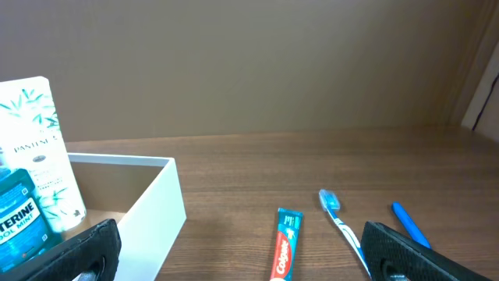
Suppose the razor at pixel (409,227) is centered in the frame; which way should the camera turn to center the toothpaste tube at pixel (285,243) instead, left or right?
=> Left.
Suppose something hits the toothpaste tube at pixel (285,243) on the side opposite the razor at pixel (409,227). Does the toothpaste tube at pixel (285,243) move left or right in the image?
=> Right.
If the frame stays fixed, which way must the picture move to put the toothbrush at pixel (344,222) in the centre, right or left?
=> Left.
